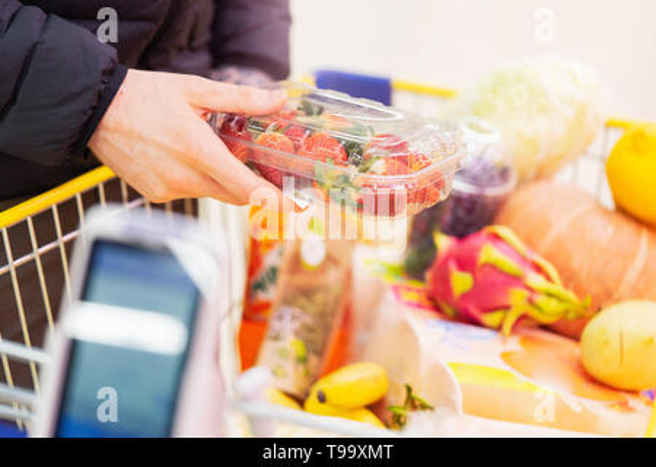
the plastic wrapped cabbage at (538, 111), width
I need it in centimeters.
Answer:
15.9 cm.
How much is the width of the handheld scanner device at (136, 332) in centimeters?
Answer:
8.6 cm.
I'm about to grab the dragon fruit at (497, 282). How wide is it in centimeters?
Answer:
9.0 cm.
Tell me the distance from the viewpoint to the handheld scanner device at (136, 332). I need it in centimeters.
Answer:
61.1 cm.
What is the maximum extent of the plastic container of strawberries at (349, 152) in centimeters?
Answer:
19.0 cm.
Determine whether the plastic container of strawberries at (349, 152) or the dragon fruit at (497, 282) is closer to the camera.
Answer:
The plastic container of strawberries.
